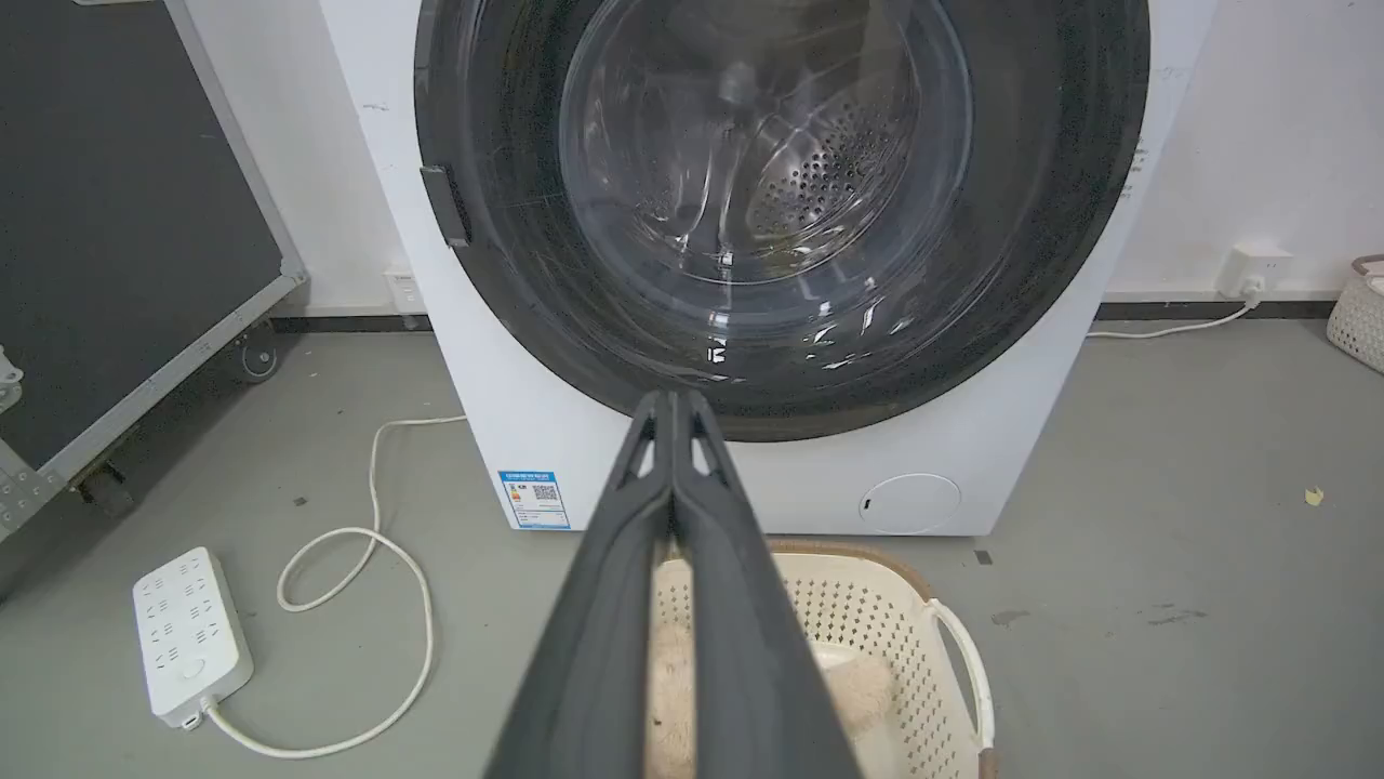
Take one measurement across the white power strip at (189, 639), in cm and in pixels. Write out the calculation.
Actual span ≈ 11.5 cm
Edges: (143, 655), (238, 623)
Span in pixels = √((238 - 143)² + (655 - 623)²) = 100 px
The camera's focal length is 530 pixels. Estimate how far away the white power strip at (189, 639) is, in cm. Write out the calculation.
Depth = focal length · actual span / span in pixels = 530 · 11.5 / 100 = 61.0 cm
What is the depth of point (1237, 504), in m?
0.680
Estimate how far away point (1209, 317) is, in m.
1.005
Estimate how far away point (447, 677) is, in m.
0.577
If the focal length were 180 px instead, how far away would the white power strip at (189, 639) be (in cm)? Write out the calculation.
Depth = focal length · actual span / span in pixels = 180 · 11.5 / 100 = 20.7 cm
